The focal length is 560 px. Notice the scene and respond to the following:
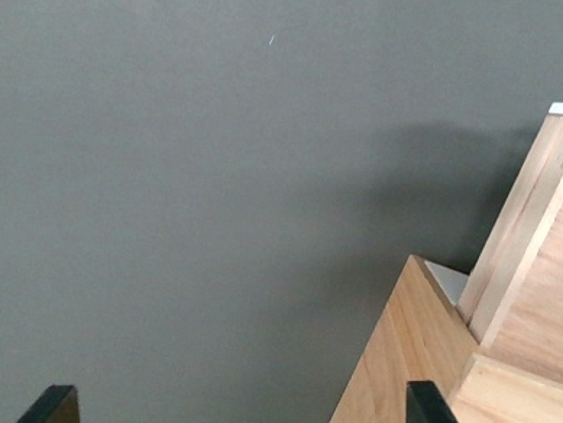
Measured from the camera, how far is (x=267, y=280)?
1.937 ft

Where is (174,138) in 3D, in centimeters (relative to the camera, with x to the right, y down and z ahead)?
(-10.5, -7.2, 54.9)

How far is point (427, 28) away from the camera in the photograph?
51.8cm

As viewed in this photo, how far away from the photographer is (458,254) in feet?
1.900

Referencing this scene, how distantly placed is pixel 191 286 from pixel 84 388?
0.180 m

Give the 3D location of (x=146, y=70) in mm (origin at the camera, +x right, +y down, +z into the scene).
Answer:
(-128, -134, 532)

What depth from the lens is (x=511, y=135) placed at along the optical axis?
0.545m

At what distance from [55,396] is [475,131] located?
0.487 metres

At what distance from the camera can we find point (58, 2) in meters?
0.515

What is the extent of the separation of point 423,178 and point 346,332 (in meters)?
0.184

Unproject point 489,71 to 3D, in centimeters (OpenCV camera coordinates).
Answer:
(19.7, -13.2, 52.8)

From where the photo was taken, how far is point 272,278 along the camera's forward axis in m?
0.590

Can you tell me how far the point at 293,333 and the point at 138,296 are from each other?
0.170 metres

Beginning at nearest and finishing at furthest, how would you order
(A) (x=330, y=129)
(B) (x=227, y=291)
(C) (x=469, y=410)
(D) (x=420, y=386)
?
(D) (x=420, y=386) < (C) (x=469, y=410) < (A) (x=330, y=129) < (B) (x=227, y=291)

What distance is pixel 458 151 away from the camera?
1.804ft

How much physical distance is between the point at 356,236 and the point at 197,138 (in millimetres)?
188

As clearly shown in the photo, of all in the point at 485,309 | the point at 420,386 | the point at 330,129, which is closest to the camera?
the point at 420,386

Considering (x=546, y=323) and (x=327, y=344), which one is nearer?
(x=546, y=323)

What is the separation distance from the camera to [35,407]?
13.8 cm

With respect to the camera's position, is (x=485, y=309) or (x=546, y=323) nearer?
(x=485, y=309)

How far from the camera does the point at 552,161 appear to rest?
0.406m

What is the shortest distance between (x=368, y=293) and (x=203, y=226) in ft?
0.611

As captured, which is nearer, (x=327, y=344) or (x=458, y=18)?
(x=458, y=18)
